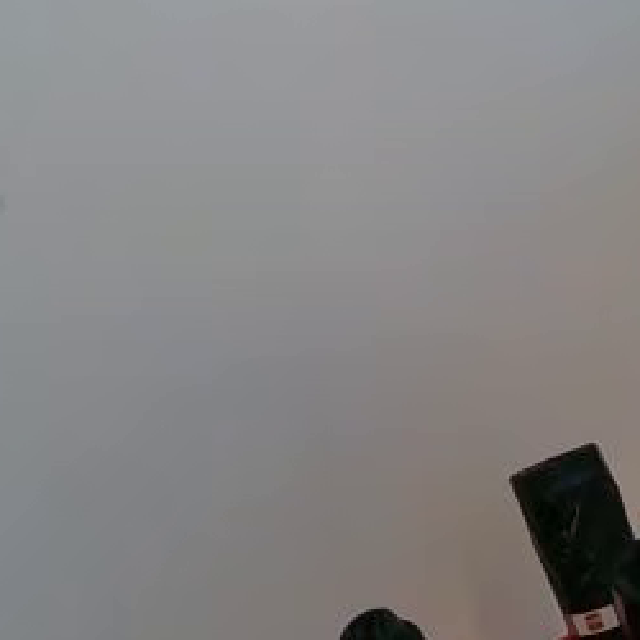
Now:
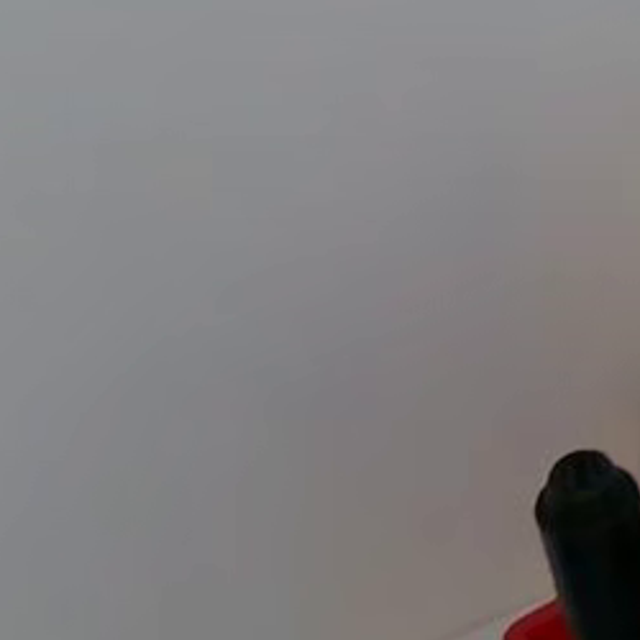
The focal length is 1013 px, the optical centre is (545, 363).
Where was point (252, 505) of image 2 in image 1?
out of view
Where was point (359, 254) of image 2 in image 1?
[182, 448]
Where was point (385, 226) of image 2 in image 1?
[204, 420]
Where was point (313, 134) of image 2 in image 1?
[128, 346]
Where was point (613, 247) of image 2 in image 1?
[423, 413]
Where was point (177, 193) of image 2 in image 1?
[2, 413]
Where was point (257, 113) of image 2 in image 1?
[73, 334]
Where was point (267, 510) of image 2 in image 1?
out of view
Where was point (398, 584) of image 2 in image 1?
out of view
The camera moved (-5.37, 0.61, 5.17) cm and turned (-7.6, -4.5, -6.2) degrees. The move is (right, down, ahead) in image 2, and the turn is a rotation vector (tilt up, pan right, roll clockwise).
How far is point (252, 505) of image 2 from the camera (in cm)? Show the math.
Same point in image 1: out of view, so can't triangulate
Depth ≈ 45.2 cm
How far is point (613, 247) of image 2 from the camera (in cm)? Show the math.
Same point in image 1: (423, 413)
Lens distortion: small
With the camera's turn undone = (423, 413) rotated by (7.6, 4.5, 6.2) degrees = (505, 270)
Shift in x = 505 − 613 = -108 px
Pixels from centre = 505 − 545 = -40 px
Depth = (focal length × move right − pixels from centre × move ahead) / shift = (1013 × (-5.37) − (-40) × 5.17) / (-108) = (-5439.81 − (-206.8)) / (-108) = -5233.01 / (-108) = 48.5 cm
